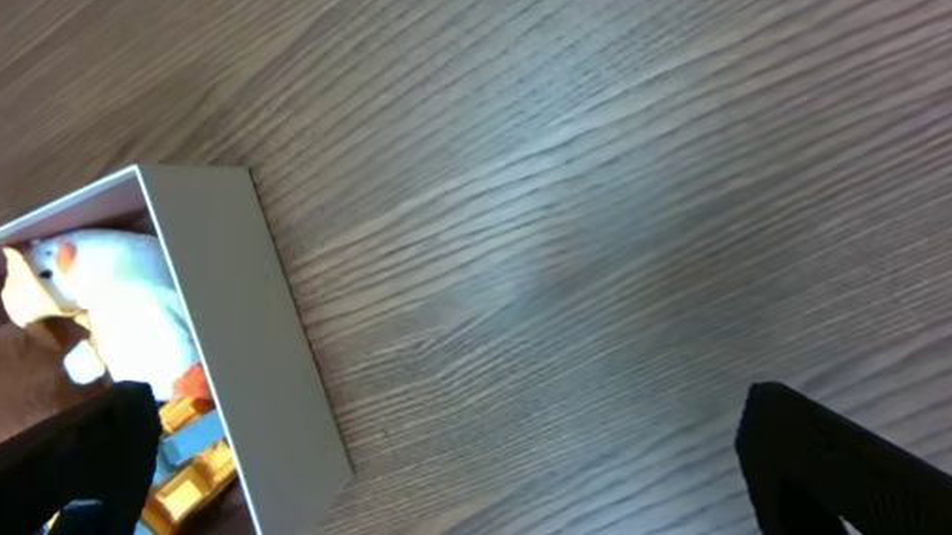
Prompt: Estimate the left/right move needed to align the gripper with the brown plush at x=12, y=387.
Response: Left 23.6 cm

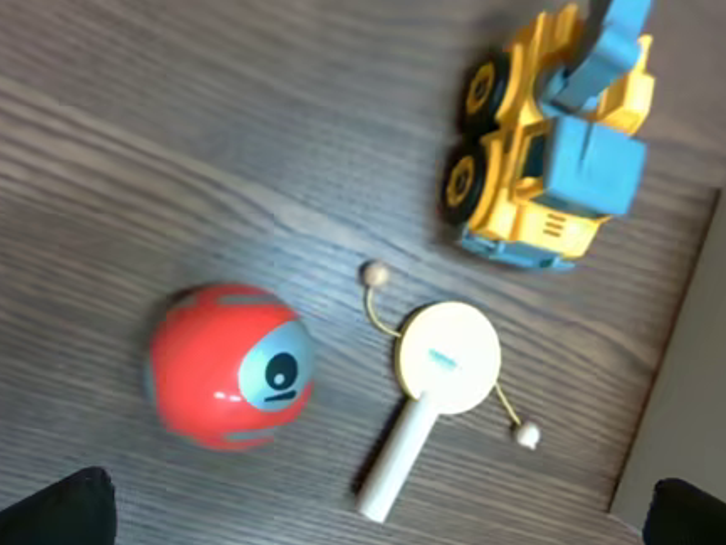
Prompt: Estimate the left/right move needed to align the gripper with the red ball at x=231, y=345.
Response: Left 4.8 cm

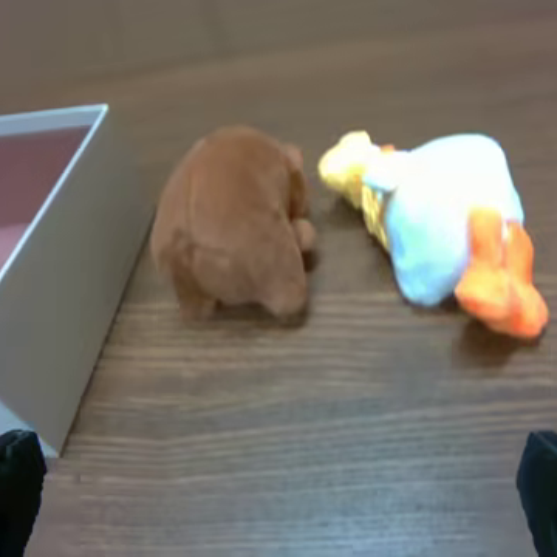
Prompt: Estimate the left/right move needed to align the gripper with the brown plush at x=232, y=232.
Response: Left 2.2 cm

